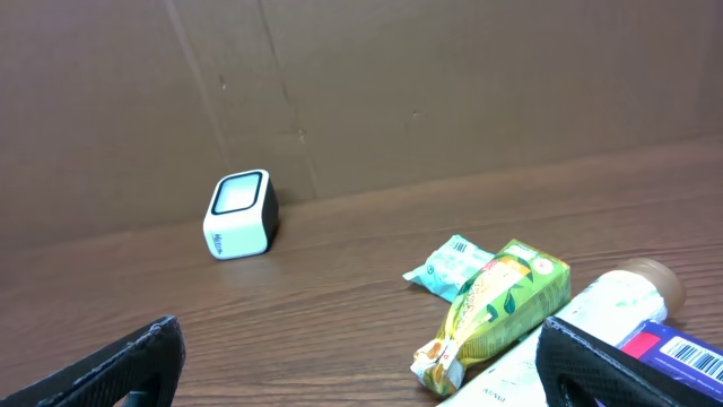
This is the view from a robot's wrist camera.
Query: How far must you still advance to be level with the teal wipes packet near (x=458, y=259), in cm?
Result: I'd say 24.9 centimetres.
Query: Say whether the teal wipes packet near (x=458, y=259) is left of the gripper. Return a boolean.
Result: false
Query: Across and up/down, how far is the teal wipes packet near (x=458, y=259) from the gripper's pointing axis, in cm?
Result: Shift 10.1 centimetres to the right and 14.0 centimetres down.
